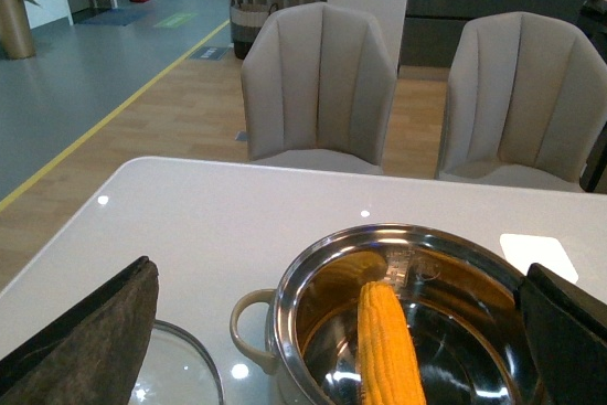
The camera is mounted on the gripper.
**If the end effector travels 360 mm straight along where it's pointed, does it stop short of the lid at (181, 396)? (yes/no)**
No.

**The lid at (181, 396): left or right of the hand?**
For the lid at (181, 396), it's left.

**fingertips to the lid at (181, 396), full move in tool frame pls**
Go 126 mm to the left, 347 mm down and 203 mm forward.

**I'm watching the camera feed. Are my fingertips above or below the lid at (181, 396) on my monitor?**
The fingertips appear above the lid at (181, 396) in the image.

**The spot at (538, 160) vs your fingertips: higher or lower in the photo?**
The spot at (538, 160) is higher in the photo.

